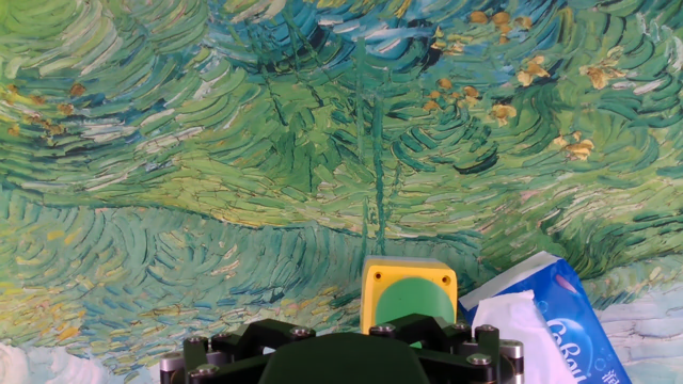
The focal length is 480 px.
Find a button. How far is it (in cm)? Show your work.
Location: (409, 294)
Endpoints: (361, 294), (457, 294)
Size in pixels = 457 − 361 = 96 px
True size ≈ 7.5 cm
Distance = focal length × true size ÷ size in pixels = 480 × 7.5 ÷ 96 = 37.5 cm
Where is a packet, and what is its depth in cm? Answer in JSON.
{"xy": [539, 320], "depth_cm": 39.0}
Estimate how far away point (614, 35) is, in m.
0.438
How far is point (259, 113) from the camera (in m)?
0.436
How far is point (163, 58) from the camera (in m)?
0.437
